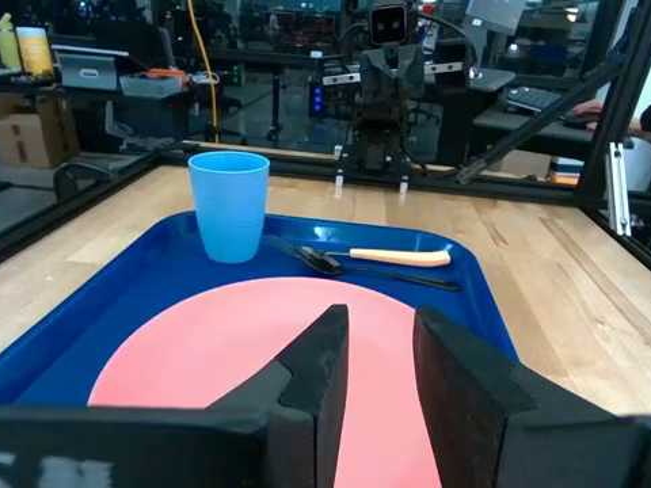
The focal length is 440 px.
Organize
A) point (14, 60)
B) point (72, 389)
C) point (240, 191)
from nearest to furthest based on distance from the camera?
1. point (72, 389)
2. point (240, 191)
3. point (14, 60)

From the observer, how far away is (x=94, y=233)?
1.675ft

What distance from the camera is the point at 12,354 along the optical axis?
0.289m

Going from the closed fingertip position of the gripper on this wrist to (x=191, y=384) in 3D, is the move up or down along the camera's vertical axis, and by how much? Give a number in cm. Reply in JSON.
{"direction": "down", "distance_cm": 7.7}

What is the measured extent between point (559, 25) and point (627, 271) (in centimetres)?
355.1

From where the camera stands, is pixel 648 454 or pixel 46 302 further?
pixel 46 302

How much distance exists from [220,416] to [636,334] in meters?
0.484

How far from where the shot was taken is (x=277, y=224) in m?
0.534

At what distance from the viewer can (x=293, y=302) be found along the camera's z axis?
1.268 ft

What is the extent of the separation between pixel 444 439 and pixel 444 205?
0.638 meters

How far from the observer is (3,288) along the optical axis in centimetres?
40.1

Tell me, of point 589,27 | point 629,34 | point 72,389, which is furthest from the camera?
point 589,27

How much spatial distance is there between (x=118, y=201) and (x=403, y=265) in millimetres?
394

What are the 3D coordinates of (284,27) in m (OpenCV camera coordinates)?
(-0.312, -1.640, 3.340)

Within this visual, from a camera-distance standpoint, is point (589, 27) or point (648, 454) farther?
point (589, 27)

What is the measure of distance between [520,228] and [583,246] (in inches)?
3.40

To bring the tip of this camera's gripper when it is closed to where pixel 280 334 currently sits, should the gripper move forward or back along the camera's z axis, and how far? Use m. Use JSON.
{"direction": "forward", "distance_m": 0.253}

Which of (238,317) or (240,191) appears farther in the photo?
(240,191)

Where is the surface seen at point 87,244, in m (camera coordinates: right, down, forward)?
(-0.260, 0.001, 0.485)

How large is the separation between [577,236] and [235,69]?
3.259 m

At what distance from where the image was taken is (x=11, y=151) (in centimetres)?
291.4

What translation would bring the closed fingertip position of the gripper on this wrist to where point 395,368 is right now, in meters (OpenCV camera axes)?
(0.039, 0.074, 0.220)

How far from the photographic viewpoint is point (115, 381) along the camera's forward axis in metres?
0.282

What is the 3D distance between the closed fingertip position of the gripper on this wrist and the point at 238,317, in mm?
276

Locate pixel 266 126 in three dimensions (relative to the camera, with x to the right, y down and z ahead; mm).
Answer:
(-470, -938, 3538)

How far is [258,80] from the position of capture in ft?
11.242

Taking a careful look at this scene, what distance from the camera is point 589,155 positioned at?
71.9cm
